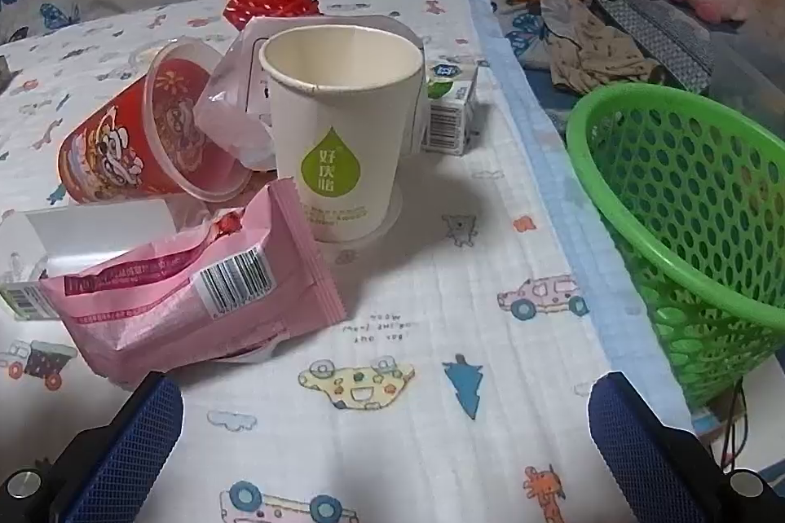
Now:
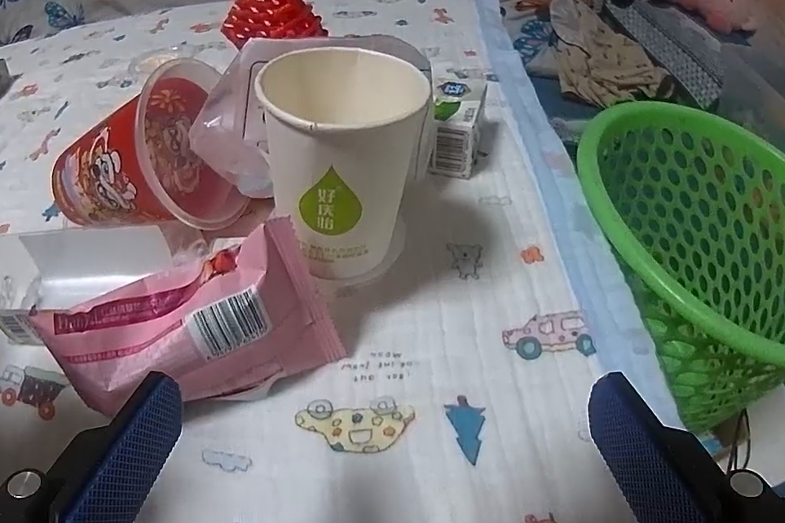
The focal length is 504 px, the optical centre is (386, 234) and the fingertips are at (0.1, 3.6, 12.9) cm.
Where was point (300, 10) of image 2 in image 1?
out of view
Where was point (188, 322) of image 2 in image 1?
[196, 279]
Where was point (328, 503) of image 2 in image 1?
[331, 458]
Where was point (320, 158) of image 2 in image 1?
[321, 120]
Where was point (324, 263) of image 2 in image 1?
[324, 226]
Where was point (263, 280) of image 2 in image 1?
[268, 239]
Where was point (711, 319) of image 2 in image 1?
[702, 283]
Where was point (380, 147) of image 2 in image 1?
[378, 109]
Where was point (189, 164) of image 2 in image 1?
[192, 143]
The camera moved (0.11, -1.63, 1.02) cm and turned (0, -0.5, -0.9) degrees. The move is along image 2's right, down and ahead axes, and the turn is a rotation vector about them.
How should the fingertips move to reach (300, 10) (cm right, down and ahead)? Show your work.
Match in image 1: out of view, so can't triangulate
Estimated depth ≈ 25.1 cm
Right of the camera ≈ -4.7 cm
Down from the camera ≈ -12.1 cm
From the fingertips = (right, down, depth) − fingertips = (-4.7, -12.1, 25.1) − (0.1, 3.6, 12.9) = (-4.8, -15.7, 12.2) cm
Between the fingers? no
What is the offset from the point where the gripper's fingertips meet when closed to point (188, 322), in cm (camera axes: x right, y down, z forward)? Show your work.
Match in image 1: (196, 279)
Lens distortion: too large to triangulate
Estimated depth ≈ 17.8 cm
Right of the camera ≈ -7.5 cm
Down from the camera ≈ 3.3 cm
From the fingertips = (right, down, depth) − fingertips = (-7.5, 3.3, 17.8) − (0.1, 3.6, 12.9) = (-7.6, -0.3, 4.9) cm
Between the fingers? no
